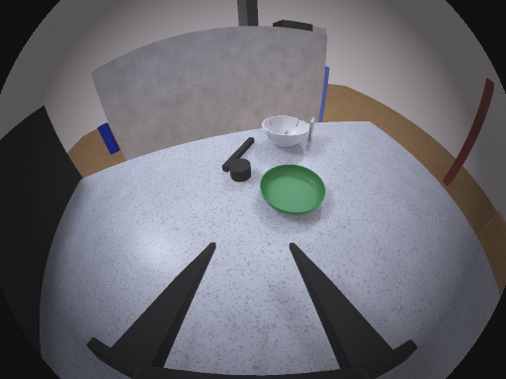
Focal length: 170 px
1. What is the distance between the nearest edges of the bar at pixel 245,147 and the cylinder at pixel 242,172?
about 0.7 cm
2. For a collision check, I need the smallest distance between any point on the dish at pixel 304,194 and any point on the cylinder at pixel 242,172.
about 2.8 cm
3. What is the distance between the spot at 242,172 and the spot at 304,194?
about 10.5 cm
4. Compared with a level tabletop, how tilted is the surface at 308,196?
about 0 deg
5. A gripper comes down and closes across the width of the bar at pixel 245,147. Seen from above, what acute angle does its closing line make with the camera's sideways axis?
about 28 deg
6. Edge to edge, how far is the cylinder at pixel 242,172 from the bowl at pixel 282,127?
about 7.6 cm
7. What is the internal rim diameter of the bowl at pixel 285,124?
about 9.7 cm
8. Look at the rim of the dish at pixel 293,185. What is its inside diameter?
about 9.8 cm
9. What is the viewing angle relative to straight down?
about 43 deg
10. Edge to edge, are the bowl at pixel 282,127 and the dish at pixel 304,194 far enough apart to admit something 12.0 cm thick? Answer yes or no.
no
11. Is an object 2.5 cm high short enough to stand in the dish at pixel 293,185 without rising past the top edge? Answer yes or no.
no
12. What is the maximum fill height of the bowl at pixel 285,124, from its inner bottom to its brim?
about 4.2 cm
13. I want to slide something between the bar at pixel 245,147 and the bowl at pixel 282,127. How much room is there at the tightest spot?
about 2.7 cm
